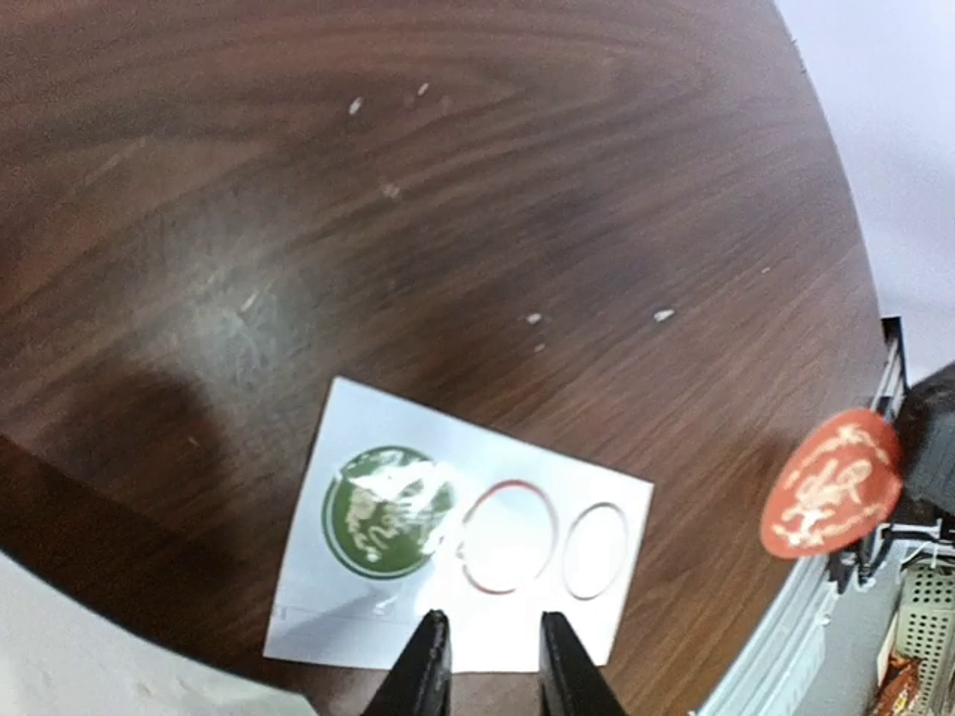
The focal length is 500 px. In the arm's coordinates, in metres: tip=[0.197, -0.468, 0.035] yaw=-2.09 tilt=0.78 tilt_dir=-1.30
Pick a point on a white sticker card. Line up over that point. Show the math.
White sticker card: at (464, 545)
Where the gripper would land: (427, 592)
Error right in the picture ~ 0.011 m
Error up in the picture ~ 0.011 m
Picture right, in the arm's axes = (cos(yaw), sin(yaw)) = (cos(-2.09), sin(-2.09)) = (-0.496, -0.868)
Picture up, in the arm's axes = (-sin(yaw), cos(yaw)) = (0.868, -0.496)
Move = error right * picture right + error up * picture up = 0.011 * (-0.496, -0.868) + 0.011 * (0.868, -0.496) = (0.004, -0.015) m
Target = tip + move = (0.197, -0.468) + (0.004, -0.015) = (0.201, -0.483) m
Distance to move = sqrt(0.004**2 + (-0.015)**2) = 0.016 m
Lined up to begin with (within 0.02 m)? 0.016 < 0.02, so yes
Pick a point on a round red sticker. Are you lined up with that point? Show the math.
Round red sticker: at (831, 484)
Where the gripper would land: (427, 592)
Error right in the picture ~ 0.028 m
Error up in the picture ~ 0.032 m
Picture right, in the arm's axes = (cos(yaw), sin(yaw)) = (cos(-2.09), sin(-2.09)) = (-0.496, -0.868)
Picture up, in the arm's axes = (-sin(yaw), cos(yaw)) = (0.868, -0.496)
Move = error right * picture right + error up * picture up = 0.028 * (-0.496, -0.868) + 0.032 * (0.868, -0.496) = (0.014, -0.040) m
Target = tip + move = (0.197, -0.468) + (0.014, -0.040) = (0.211, -0.508) m
Distance to move = sqrt(0.014**2 + (-0.040)**2) = 0.042 m
Lined up (within 0.02 m)? 0.042 >= 0.02, so no
